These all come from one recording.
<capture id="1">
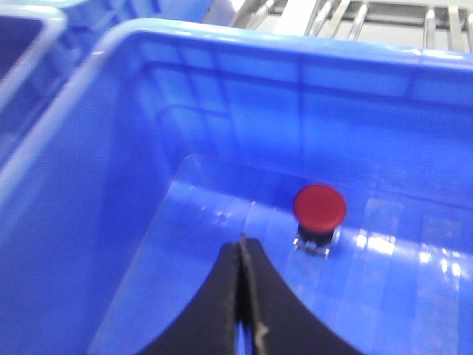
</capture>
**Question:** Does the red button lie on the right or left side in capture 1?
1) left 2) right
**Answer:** 2

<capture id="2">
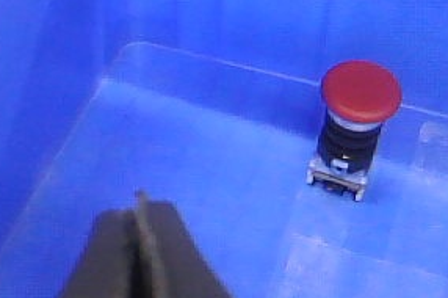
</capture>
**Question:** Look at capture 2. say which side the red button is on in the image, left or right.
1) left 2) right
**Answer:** 2

